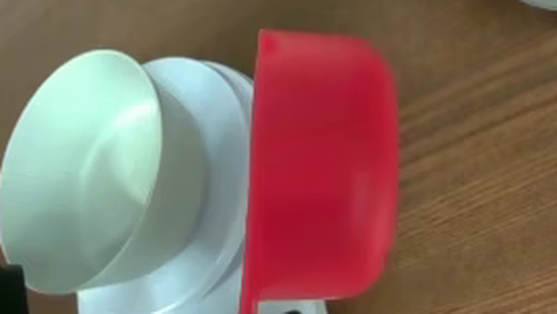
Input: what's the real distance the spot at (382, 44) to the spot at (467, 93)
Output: 5.5 centimetres
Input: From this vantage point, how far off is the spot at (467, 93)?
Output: 30.5 centimetres
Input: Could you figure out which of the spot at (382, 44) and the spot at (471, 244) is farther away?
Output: the spot at (382, 44)
